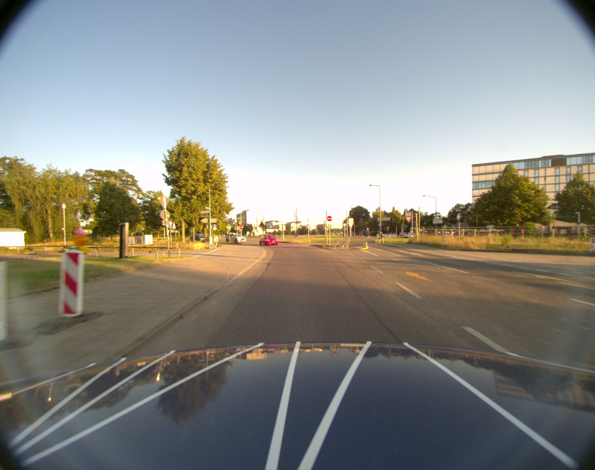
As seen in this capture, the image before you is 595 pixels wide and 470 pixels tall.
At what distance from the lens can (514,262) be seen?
1119 centimetres

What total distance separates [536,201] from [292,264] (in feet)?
165

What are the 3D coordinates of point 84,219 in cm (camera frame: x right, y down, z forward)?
(-3442, -285, 3352)

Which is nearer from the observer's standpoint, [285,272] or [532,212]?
[285,272]

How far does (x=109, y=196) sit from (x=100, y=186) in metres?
8.96

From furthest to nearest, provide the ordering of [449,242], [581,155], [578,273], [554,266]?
[581,155]
[449,242]
[554,266]
[578,273]

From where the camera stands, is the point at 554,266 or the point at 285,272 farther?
the point at 554,266

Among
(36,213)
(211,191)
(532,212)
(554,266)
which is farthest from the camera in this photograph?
(532,212)

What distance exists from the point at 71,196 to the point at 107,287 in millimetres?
37288

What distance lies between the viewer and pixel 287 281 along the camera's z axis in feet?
23.4

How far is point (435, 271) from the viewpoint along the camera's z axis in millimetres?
8368

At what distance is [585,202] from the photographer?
122 feet

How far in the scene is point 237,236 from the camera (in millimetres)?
37004

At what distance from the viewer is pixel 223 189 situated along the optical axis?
25.2 metres

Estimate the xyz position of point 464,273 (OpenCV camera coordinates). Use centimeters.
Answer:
(627, 138, 792)

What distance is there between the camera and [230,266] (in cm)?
1058

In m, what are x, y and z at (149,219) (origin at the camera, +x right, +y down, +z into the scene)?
(-31.17, -3.79, 43.77)

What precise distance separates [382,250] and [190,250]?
18.3 m

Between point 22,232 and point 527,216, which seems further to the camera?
point 527,216

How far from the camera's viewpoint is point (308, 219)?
1131 inches

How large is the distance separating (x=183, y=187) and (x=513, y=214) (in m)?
55.3

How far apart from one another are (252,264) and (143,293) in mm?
5613

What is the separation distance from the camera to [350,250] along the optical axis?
18.4m
